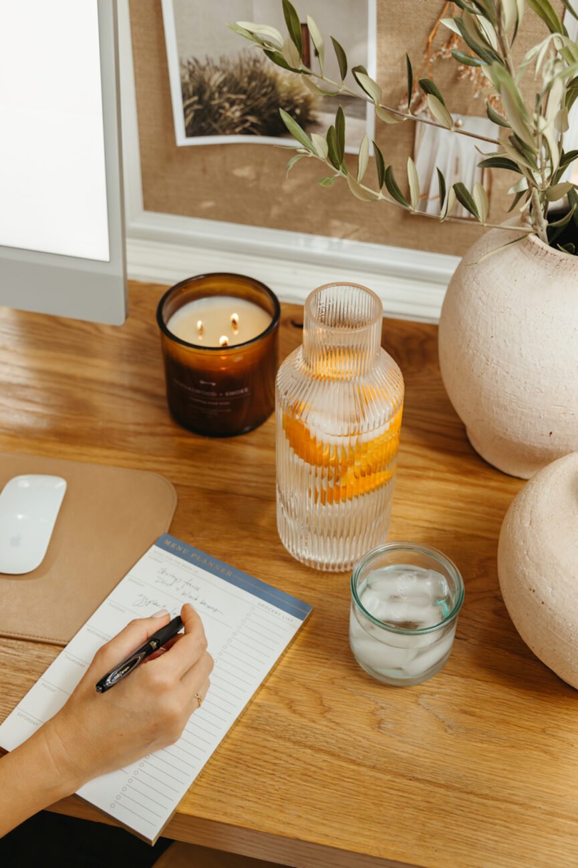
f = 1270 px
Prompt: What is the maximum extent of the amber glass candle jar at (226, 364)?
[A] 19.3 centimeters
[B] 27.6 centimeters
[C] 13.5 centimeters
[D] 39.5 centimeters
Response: C

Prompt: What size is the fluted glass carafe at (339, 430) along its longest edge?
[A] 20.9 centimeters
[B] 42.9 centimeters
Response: A

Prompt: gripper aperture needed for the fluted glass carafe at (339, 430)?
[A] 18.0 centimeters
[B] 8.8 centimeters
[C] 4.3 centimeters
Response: B

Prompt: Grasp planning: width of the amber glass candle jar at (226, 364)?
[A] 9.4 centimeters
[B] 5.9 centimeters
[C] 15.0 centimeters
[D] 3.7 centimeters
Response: A

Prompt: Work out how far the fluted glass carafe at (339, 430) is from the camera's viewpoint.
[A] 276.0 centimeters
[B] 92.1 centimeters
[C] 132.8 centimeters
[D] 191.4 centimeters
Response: B

